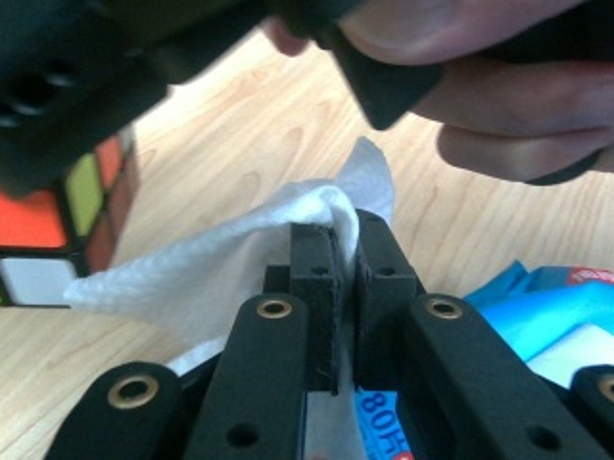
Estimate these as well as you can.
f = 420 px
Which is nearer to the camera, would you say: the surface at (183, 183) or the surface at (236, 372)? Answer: The surface at (236, 372) is closest.
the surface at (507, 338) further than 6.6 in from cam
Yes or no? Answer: No.
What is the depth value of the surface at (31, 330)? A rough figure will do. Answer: The surface at (31, 330) sits about 7 in away.
